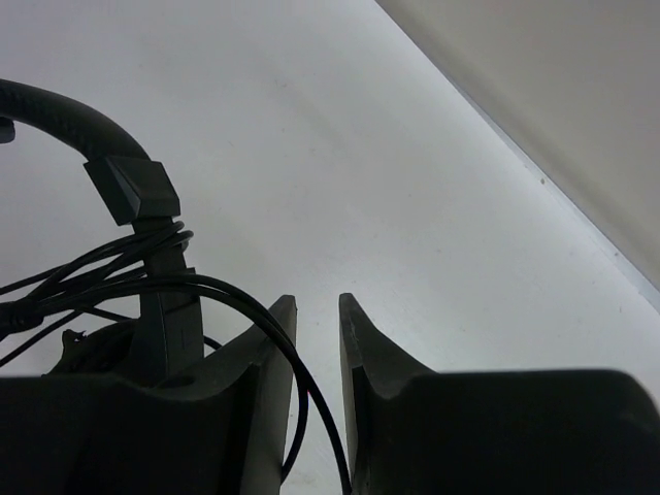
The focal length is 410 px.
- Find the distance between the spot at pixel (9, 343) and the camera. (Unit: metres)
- 0.427 m.
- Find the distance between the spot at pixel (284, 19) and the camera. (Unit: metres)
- 0.519 m.
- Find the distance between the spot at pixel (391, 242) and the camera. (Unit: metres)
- 0.481 m.
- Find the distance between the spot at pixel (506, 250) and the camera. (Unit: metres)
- 0.491 m.
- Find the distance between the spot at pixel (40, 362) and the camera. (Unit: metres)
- 0.426 m.
